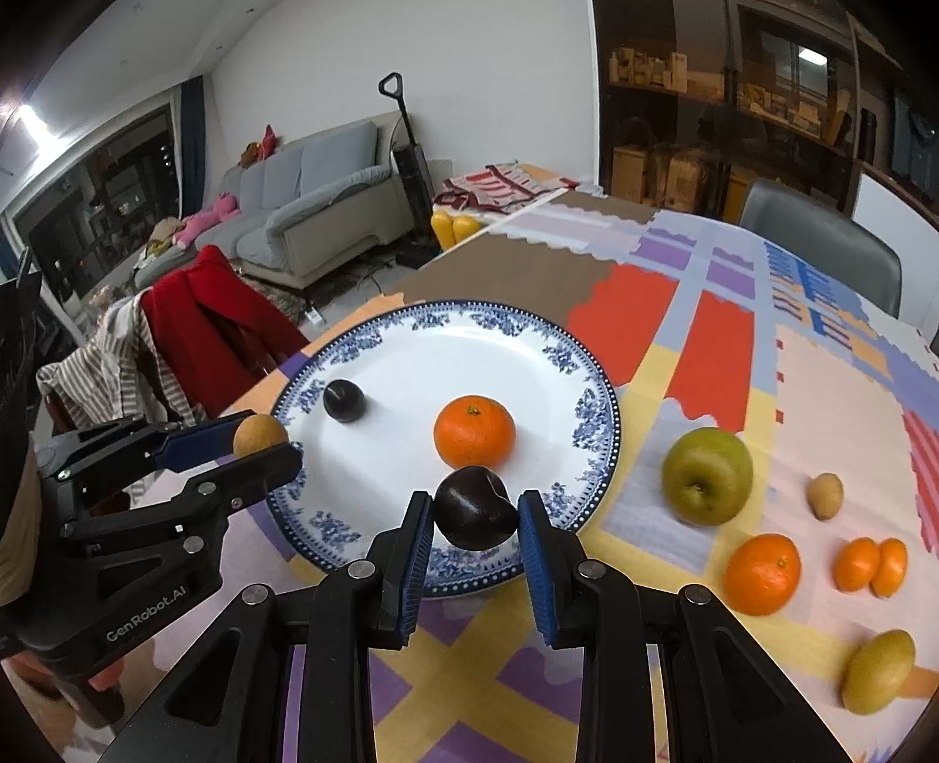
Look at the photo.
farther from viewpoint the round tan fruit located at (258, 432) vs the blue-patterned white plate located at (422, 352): The blue-patterned white plate
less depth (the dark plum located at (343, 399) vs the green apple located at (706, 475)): The green apple
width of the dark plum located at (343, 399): 3.0 cm
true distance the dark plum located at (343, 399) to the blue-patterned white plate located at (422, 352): 7.2 cm
